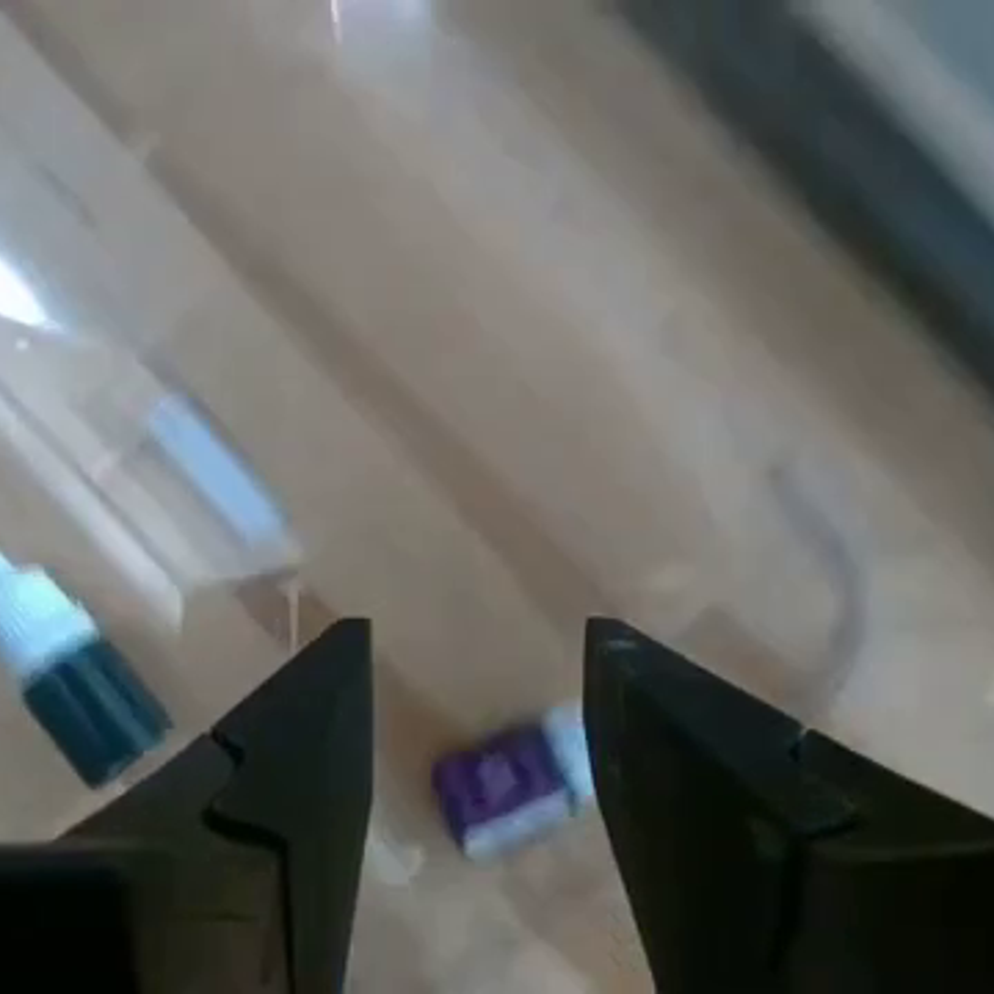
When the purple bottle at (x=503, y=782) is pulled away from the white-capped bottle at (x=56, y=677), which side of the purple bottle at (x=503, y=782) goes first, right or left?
Right
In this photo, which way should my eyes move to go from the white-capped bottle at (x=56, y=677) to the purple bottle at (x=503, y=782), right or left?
Right
